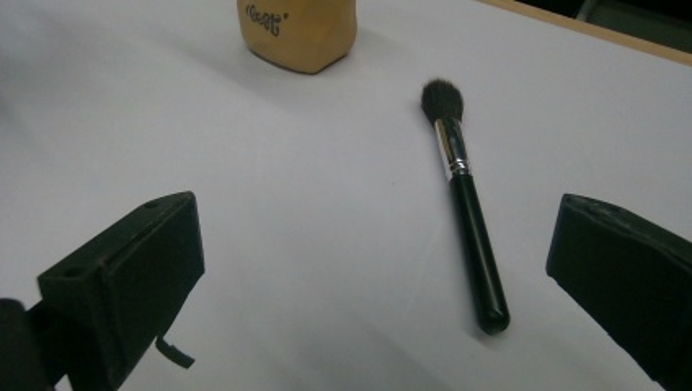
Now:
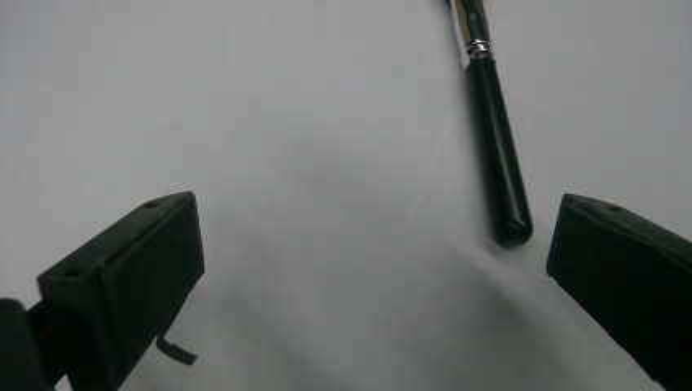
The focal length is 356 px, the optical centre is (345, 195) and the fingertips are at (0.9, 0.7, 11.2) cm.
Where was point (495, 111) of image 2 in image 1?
[475, 219]
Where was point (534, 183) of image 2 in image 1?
[511, 277]
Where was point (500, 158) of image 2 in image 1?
[480, 258]
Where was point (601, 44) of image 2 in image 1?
[558, 159]
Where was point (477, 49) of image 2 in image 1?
[458, 167]
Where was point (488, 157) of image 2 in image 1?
[471, 256]
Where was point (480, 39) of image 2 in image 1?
[460, 159]
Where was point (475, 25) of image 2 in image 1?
[455, 147]
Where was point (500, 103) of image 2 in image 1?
[478, 213]
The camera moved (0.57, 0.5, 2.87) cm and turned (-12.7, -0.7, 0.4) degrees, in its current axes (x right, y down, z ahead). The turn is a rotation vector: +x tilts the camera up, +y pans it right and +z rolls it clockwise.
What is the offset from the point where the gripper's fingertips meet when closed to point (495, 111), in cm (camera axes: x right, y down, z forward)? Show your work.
In image 1: (475, 219)
Lens distortion: small
Corrected for the turn = (475, 219) rotated by (12.7, 0.7, -0.4) degrees = (481, 139)
Parallax in y = 139 - 111 = 28 px
Pixels from centre = 139 - 195 = -56 px
Depth = (focal length * move down - pixels from centre * move ahead) / parallax = (356 * 0.5 - (-56) * 2.87) / 28 = (178 - (-160.72)) / 28 = 338.72 / 28 = 12.1 cm
Right of the camera = (x - centre x) * depth / focal length = (495 - 345) * 12.1 / 356 = 5.1 cm
Down from the camera = (y - centre y) * depth / focal length = (111 - 195) * 12.1 / 356 = -2.9 cm
From the fingertips = (right, down, depth) - fingertips = (5.1, -2.9, 12.1) - (0.9, 0.7, 11.2) = (4.2, -3.6, 0.9) cm
Would the fingertips close on that exact spot? no
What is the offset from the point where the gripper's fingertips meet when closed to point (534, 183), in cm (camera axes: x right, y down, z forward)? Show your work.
In image 1: (511, 277)
Lens distortion: small
Corrected for the turn = (511, 277) rotated by (12.7, 0.7, -0.4) degrees = (512, 196)
Parallax in x = 512 - 534 = -22 px
Pixels from centre = 512 - 345 = 167 px
Depth = (focal length * move right - pixels from centre * move ahead) / parallax = (356 * 0.57 - 167 * 2.87) / (-22) = (202.92 - 479.29) / (-22) = -276.37 / (-22) = 12.6 cm
Right of the camera = (x - centre x) * depth / focal length = (534 - 345) * 12.6 / 356 = 6.7 cm
Down from the camera = (y - centre y) * depth / focal length = (183 - 195) * 12.6 / 356 = -0.4 cm
From the fingertips = (right, down, depth) - fingertips = (6.7, -0.4, 12.6) - (0.9, 0.7, 11.2) = (5.8, -1.1, 1.4) cm
Would the fingertips close on that exact spot? no
